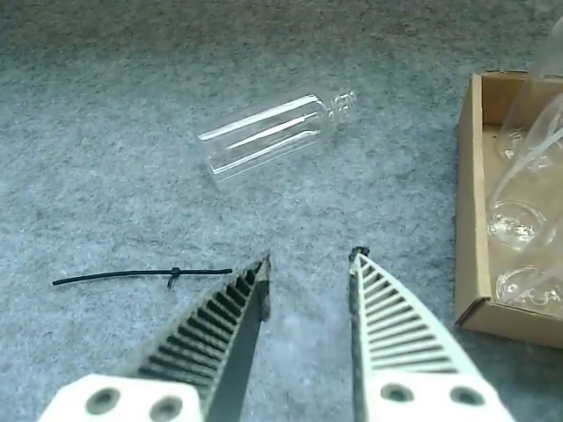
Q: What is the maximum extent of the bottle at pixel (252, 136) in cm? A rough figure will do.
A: Roughly 12 cm.
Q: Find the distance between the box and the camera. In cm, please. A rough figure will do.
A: I'd say 26 cm.
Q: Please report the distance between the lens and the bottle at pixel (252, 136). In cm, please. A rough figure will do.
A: I'd say 29 cm.
